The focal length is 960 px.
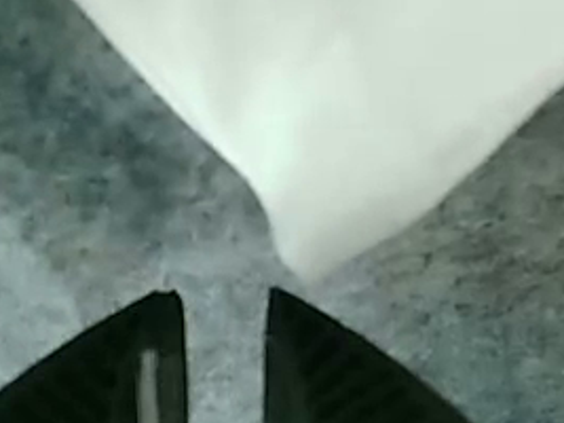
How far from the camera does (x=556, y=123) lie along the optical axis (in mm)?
129

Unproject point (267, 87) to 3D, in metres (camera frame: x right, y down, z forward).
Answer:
(-0.002, -0.014, 0.111)

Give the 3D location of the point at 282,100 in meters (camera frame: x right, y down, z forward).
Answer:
(0.000, -0.013, 0.112)

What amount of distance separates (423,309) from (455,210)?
21 mm

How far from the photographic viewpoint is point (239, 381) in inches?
5.89

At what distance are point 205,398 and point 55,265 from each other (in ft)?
0.128

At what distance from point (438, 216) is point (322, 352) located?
1.32 inches

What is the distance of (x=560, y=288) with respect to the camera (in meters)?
0.157

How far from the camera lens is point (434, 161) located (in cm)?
12.5

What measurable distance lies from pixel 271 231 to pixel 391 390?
0.033 m

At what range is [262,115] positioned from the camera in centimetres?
11.3

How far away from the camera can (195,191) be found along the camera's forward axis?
121 millimetres

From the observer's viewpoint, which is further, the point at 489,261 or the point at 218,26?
the point at 489,261

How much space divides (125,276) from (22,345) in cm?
1.8

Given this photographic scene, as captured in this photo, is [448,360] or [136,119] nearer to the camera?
[136,119]

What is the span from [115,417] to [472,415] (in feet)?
0.293

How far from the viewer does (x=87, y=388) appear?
0.105m

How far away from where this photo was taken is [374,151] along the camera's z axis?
0.391 feet

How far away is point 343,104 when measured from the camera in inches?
4.48

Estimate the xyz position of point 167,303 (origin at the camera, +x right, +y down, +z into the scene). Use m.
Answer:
(-0.015, 0.012, 0.124)
